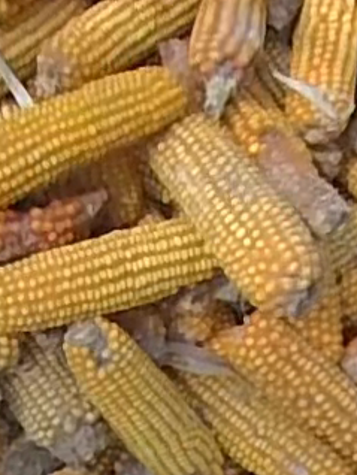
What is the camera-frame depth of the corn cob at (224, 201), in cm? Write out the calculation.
Opposite edges: (166, 129), (308, 298)
Physical size across the line of sight ≈ 13.1 cm
Size in pixels = √((308 - 166)² + (298 - 129)²) = 221 px
Focal length ≈ 840 px
Depth = focal length · physical size / size in pixels = 840 · 13.1 / 221 = 49.8 cm
